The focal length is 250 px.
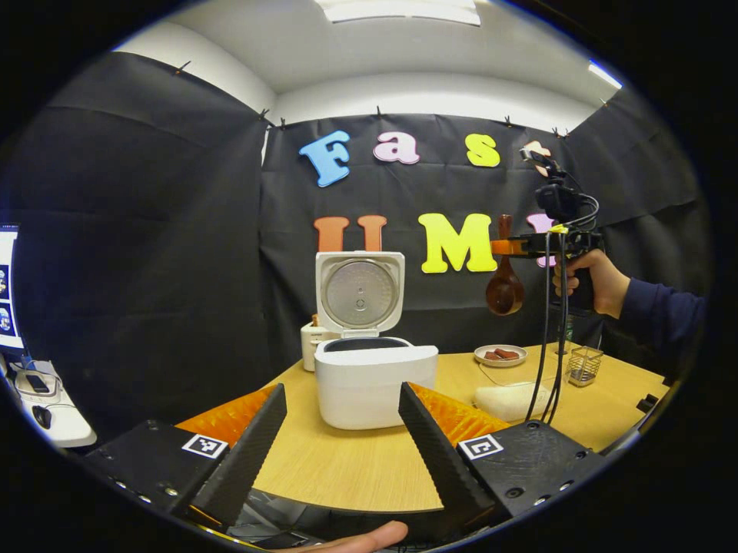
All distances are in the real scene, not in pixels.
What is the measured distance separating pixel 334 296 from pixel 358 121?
104.2 centimetres

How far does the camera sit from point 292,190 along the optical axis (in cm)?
101.4

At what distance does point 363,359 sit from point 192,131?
1.022 m

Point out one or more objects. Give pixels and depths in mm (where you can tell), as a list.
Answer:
- wooden table [354, 468]
- wire chopstick holder [584, 365]
- dark wooden spoon [504, 287]
- white rice cooker [376, 380]: 352 mm
- small plate [500, 355]: 696 mm
- white jar [314, 344]

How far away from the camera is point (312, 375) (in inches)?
25.61

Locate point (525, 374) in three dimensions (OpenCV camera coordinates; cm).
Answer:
(44.7, 30.7, 53.7)

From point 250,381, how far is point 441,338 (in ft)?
2.674

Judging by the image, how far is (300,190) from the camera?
1019 millimetres

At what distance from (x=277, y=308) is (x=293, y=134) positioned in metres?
1.000

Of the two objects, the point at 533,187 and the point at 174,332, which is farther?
the point at 533,187

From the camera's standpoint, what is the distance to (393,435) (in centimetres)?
34.4

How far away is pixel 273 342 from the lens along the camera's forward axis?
987 mm

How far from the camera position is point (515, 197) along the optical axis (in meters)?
0.905

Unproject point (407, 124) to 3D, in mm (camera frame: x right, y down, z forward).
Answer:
(206, -866, 998)

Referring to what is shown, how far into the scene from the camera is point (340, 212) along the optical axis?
101.0 centimetres

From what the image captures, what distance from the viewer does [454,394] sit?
490 mm

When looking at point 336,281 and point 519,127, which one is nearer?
point 336,281

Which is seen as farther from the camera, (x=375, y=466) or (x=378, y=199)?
(x=378, y=199)
